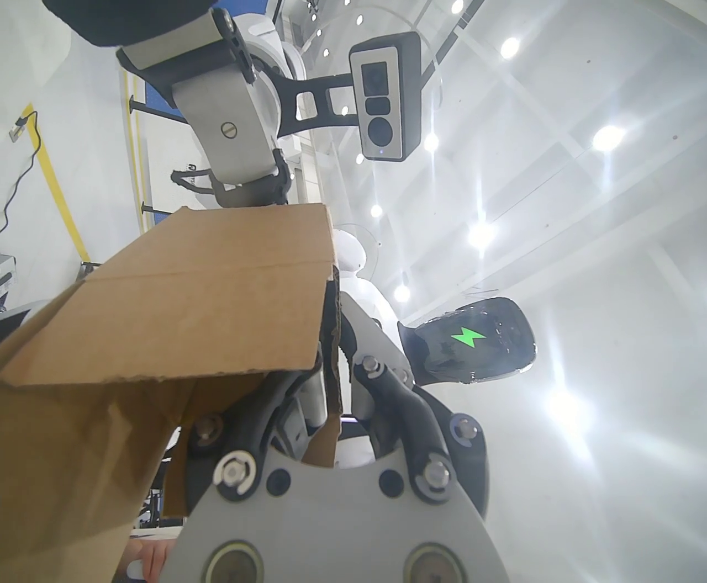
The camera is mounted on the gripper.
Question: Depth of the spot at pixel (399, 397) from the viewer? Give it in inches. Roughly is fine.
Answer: 3 in

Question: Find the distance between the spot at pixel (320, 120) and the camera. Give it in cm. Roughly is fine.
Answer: 20 cm

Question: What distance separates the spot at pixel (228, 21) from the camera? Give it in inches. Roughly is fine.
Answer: 4 in

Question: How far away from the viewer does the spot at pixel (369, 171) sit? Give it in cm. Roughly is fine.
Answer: 592 cm

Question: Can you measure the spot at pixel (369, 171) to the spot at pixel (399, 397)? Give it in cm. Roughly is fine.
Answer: 654 cm

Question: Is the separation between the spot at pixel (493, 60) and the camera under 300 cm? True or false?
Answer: false

